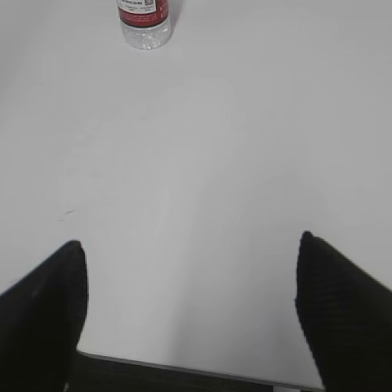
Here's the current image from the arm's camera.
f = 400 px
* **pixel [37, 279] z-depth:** 0.09 m
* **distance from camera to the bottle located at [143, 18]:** 0.48 m
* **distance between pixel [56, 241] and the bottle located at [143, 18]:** 0.29 m
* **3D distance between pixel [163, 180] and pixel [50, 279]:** 0.31 m
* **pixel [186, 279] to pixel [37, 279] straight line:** 0.26 m
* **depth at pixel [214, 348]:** 0.32 m
